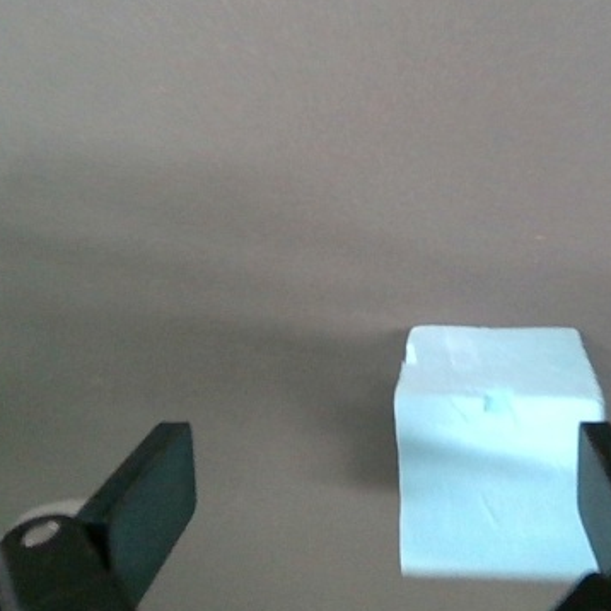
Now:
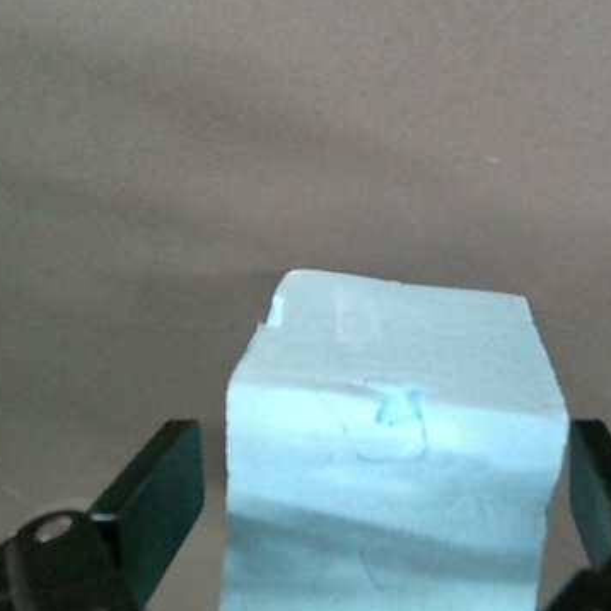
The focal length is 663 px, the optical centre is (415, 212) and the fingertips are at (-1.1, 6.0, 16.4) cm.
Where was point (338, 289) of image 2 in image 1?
[448, 336]
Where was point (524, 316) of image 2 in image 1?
[575, 340]
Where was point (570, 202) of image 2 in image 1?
[602, 260]
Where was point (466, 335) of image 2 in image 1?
[535, 356]
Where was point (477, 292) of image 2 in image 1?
[541, 329]
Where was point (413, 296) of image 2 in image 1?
[498, 335]
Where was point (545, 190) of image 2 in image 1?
[581, 254]
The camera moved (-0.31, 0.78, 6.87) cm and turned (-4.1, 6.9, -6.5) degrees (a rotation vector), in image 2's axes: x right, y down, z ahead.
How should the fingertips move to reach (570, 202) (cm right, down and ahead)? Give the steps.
Match in image 1: (602, 260)
Lens distortion: small
With the camera's turn undone = (602, 260) rotated by (4.1, -6.9, 6.5) degrees = (514, 228)
Shift in x = 514 - 570 = -56 px
Pixels from centre = 514 - 415 = 99 px
Depth = (focal length * move right - pixels from centre * move ahead) / shift = (663 * (-0.31) - 99 * 6.87) / (-56) = (-205.53 - 680.13) / (-56) = -885.66 / (-56) = 15.8 cm
Right of the camera = (x - centre x) * depth / focal length = (570 - 415) * 15.8 / 663 = 3.7 cm
Down from the camera = (y - centre y) * depth / focal length = (202 - 212) * 15.8 / 663 = -0.2 cm
Offset = (right, down, depth) - fingertips = (3.7, -0.2, 15.8) - (-1.1, 6.0, 16.4) = (4.8, -6.2, -0.6) cm
Would closing now pinch that exact spot? no
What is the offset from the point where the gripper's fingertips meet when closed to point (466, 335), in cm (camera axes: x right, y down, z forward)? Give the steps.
Match in image 1: (535, 356)
Lens distortion: small
With the camera's turn undone = (535, 356) rotated by (4.1, -6.9, 6.5) degrees = (439, 313)
Shift in x = 439 - 466 = -27 px
Pixels from centre = 439 - 415 = 24 px
Depth = (focal length * move right - pixels from centre * move ahead) / shift = (663 * (-0.31) - 24 * 6.87) / (-27) = (-205.53 - 164.88) / (-27) = -370.41 / (-27) = 13.7 cm
Right of the camera = (x - centre x) * depth / focal length = (466 - 415) * 13.7 / 663 = 1.1 cm
Down from the camera = (y - centre y) * depth / focal length = (335 - 212) * 13.7 / 663 = 2.5 cm
Offset = (right, down, depth) - fingertips = (1.1, 2.5, 13.7) - (-1.1, 6.0, 16.4) = (2.2, -3.5, -2.7) cm
Would closing now pinch that exact spot? no
